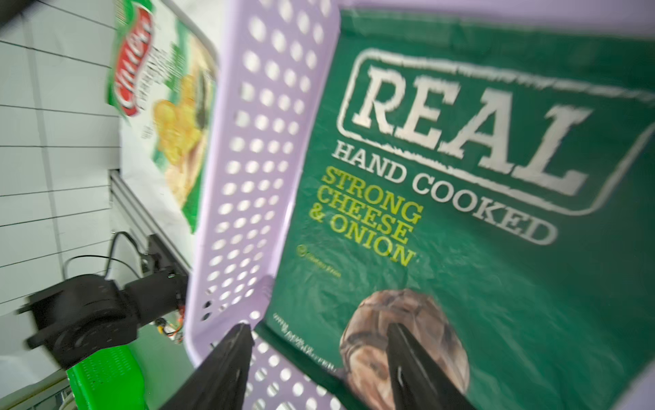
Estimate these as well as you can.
in-plane offset from the tool axis to the lilac perforated plastic basket at (255, 142) (mm): left: 43 and up: 55
offset from gripper axis to the dark green foil chip bag at (461, 231) (mm): right: 80 and up: 18
remaining stroke from fingertips to the dark green foil chip bag at (461, 231) (mm): 47
